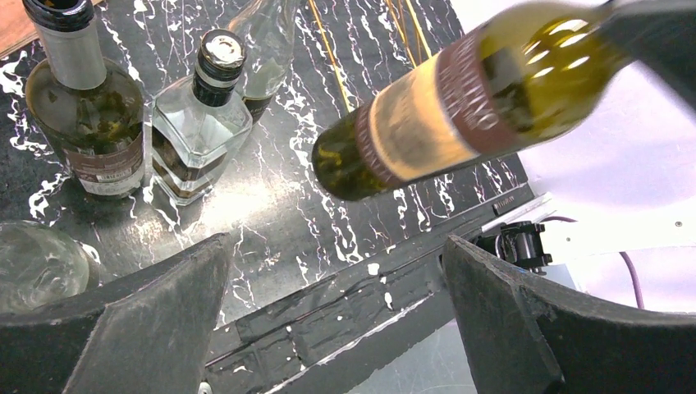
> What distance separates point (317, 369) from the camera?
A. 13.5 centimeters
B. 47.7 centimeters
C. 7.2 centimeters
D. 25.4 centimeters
B.
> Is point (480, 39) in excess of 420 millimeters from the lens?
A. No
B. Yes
A.
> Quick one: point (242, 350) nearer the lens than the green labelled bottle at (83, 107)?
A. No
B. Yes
A.
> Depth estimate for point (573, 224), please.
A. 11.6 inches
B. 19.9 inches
B.
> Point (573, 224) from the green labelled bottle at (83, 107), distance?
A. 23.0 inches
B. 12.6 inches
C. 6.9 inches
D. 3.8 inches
A.
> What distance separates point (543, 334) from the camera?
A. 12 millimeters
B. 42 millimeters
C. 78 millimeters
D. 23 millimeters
C.
